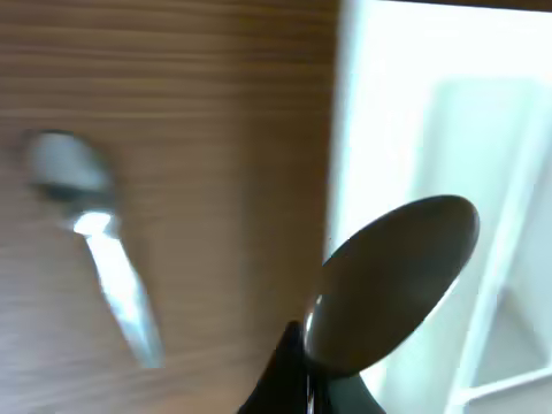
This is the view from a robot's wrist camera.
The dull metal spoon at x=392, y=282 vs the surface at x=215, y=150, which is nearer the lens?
the dull metal spoon at x=392, y=282
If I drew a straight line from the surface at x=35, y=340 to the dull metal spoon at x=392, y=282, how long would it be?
about 19.5 cm
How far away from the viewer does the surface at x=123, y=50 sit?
about 15.1 cm
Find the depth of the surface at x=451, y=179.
about 20.7 cm
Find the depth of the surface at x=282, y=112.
about 17.3 cm
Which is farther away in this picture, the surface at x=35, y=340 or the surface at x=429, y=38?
the surface at x=35, y=340
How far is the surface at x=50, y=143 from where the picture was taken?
about 16.0 cm
